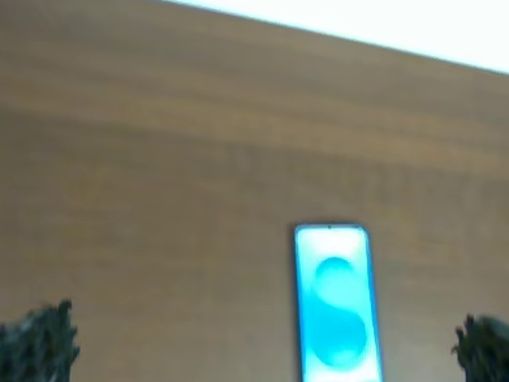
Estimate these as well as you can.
distance from fingertips to the phone @ (333,267)? Tell me briefly.
Estimated at 0.317 m.
